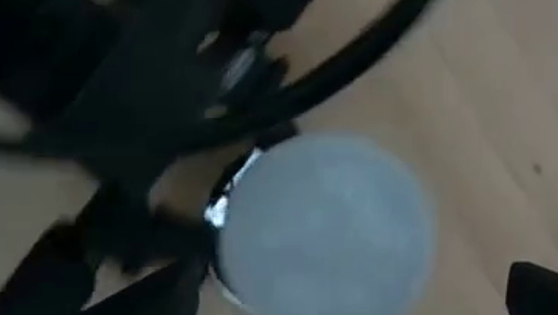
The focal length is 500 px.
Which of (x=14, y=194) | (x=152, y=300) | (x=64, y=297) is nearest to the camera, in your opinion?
(x=152, y=300)

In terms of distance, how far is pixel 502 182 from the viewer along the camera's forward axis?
0.891ft

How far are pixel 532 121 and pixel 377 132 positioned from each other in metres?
0.087

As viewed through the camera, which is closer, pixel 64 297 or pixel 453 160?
pixel 64 297

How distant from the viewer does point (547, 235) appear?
10.56 inches

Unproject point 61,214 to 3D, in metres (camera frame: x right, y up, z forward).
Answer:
(-0.115, -0.031, 0.272)

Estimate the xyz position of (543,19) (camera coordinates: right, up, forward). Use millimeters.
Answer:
(149, 78, 279)

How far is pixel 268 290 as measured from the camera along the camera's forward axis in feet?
0.408

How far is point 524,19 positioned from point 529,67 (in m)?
0.027

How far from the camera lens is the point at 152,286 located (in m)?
0.089

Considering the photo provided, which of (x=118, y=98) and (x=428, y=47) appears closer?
(x=118, y=98)

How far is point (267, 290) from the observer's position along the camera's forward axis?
12.4 cm

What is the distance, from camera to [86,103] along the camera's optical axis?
13.3 cm

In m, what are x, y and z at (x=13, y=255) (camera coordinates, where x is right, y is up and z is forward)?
(-0.140, -0.052, 0.270)

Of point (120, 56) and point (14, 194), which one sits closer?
point (120, 56)

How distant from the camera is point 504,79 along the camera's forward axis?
276 millimetres

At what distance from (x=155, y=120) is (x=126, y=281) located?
0.155 metres

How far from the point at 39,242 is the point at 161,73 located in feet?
0.272

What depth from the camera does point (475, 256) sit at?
10.57 inches

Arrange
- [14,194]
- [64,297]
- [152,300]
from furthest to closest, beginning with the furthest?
[14,194] > [64,297] > [152,300]

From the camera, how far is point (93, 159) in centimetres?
14.2

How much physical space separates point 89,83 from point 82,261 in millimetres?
74

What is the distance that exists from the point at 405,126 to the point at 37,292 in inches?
7.63
